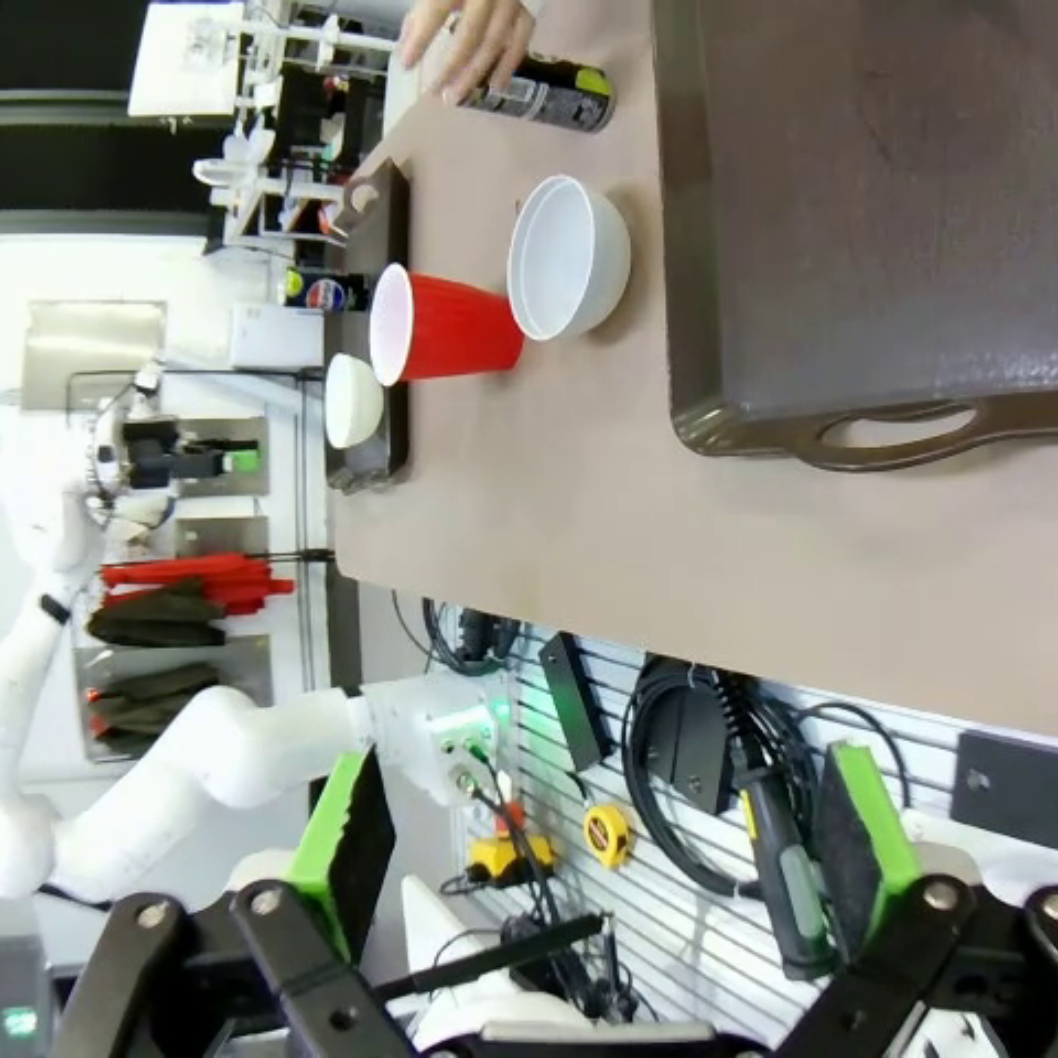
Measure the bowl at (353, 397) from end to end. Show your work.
Physical size: about 10.2 cm
Edge pixels: (353, 358), (353, 444)
Size in pixels = 444 - 358 = 86 px
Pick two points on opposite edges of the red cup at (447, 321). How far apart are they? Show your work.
Physical size: about 7.6 cm
Edge pixels: (447, 281), (447, 375)
Size in pixels = 375 - 281 = 94 px
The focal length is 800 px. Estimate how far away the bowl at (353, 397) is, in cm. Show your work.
Depth = focal length * physical size / size in pixels = 800 * 10.2 / 86 = 94.9 cm
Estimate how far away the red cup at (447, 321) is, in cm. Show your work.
Depth = focal length * physical size / size in pixels = 800 * 7.6 / 94 = 64.7 cm
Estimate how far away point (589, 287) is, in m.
0.487
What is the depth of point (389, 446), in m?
0.879
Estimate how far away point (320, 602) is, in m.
4.493
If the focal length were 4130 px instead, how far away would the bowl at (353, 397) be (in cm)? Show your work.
Depth = focal length * physical size / size in pixels = 4130 * 10.2 / 86 = 489.8 cm
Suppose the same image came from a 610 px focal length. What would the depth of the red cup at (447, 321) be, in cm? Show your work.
Depth = focal length * physical size / size in pixels = 610 * 7.6 / 94 = 49.3 cm
